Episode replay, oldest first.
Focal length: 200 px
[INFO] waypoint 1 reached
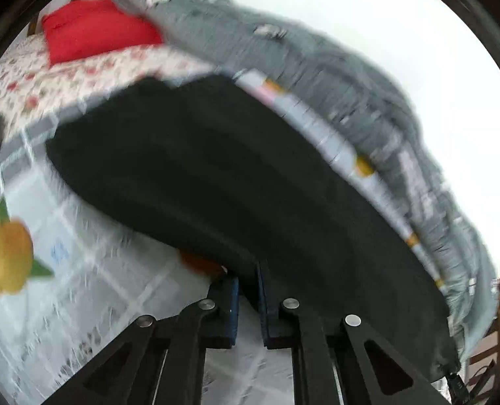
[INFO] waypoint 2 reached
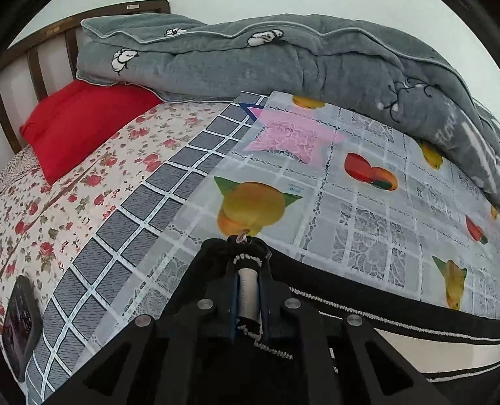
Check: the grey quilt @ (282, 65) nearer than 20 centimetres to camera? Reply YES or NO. NO.
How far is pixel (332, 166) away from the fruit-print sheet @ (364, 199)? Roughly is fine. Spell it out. Six centimetres.
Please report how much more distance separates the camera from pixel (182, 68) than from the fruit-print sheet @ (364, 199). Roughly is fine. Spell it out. Eleven centimetres.
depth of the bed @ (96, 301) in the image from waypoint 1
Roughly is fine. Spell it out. Eight centimetres.
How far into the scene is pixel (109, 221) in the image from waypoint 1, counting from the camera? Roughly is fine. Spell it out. Eleven centimetres.
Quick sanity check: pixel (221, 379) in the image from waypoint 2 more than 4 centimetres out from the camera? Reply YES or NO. YES.
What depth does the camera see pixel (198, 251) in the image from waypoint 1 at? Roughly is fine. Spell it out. Eleven centimetres.
